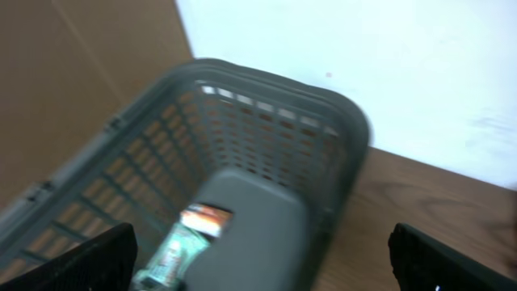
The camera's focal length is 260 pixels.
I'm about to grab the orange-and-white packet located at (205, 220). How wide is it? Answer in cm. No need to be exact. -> Around 5 cm, I'd say.
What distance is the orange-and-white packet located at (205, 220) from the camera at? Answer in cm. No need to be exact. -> That's 45 cm.
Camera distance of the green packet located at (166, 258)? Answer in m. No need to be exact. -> Looks like 0.43 m.
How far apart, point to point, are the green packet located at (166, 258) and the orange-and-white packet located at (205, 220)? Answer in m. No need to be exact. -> Straight line: 0.09 m.
